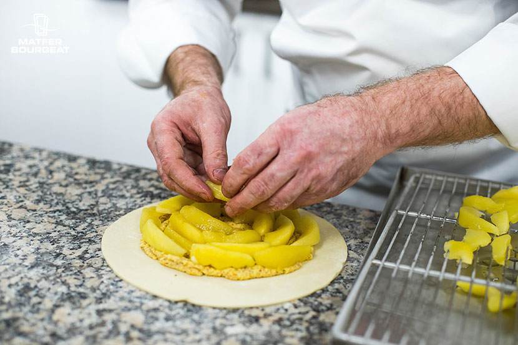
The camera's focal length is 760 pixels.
Prompt: Which would need a longer box to fit in, the raw dough disc at (219, 287) or the yellow fruit slice at (219, 257)?
Response: the raw dough disc

Prompt: From the camera, how far is the yellow fruit slice at (219, 257), in m?
Response: 0.805 meters

Prompt: What's the camera depth reading for the raw dough disc at (219, 287), in m?
Response: 0.787 meters

